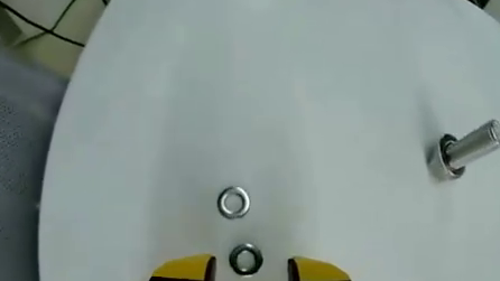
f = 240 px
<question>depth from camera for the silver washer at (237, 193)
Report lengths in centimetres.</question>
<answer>14.2 cm.</answer>
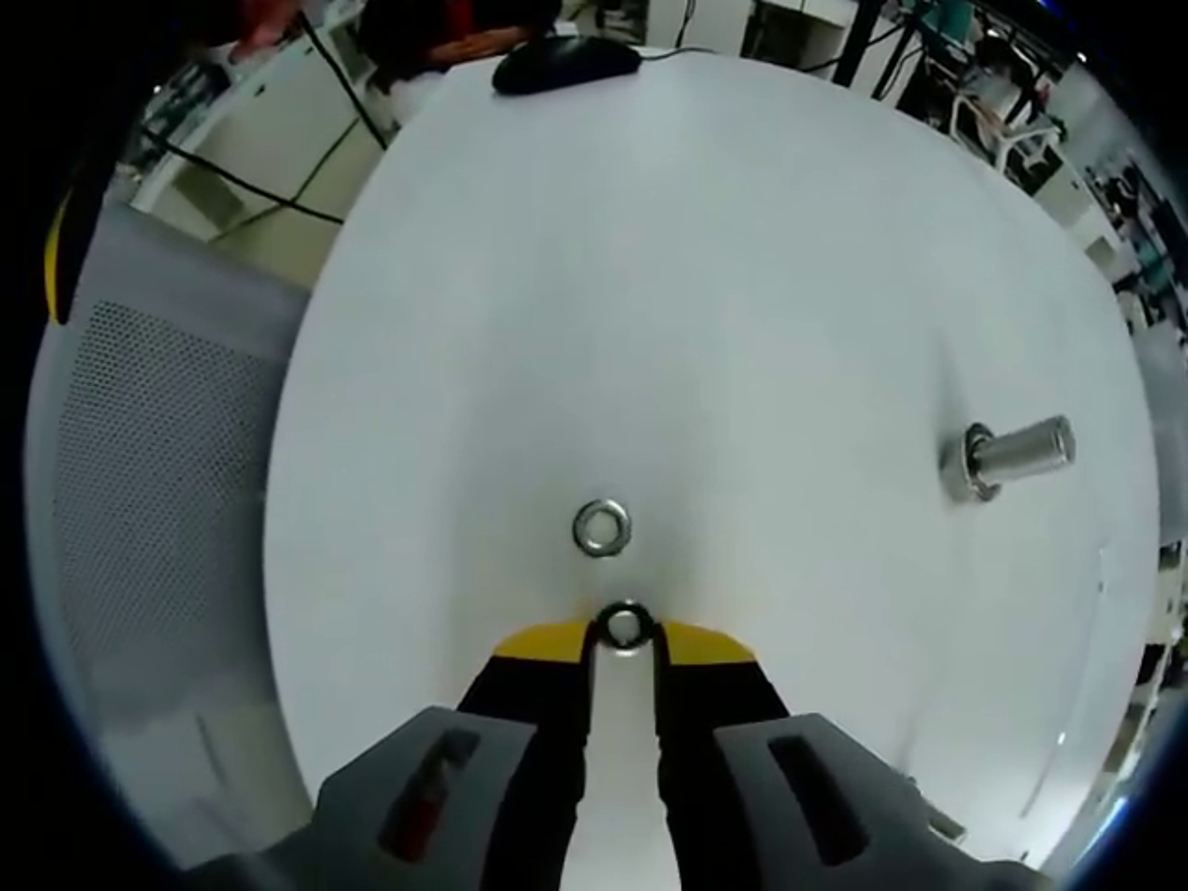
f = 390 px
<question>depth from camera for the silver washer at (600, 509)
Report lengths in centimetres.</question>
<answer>13.0 cm.</answer>
